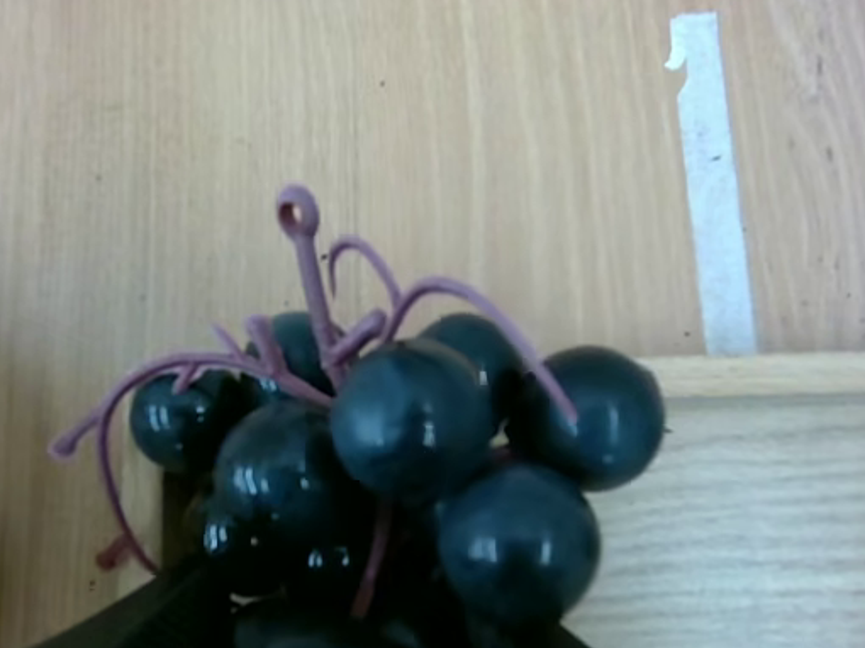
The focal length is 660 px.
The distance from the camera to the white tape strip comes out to 6.1in.
